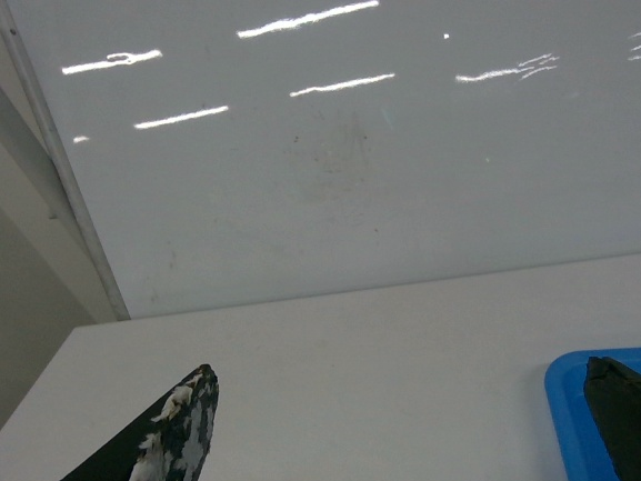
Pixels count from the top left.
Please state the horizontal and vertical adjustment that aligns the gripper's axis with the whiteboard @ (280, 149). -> 10.0 cm left and 6.2 cm down
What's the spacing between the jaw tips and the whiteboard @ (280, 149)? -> 44.4 cm
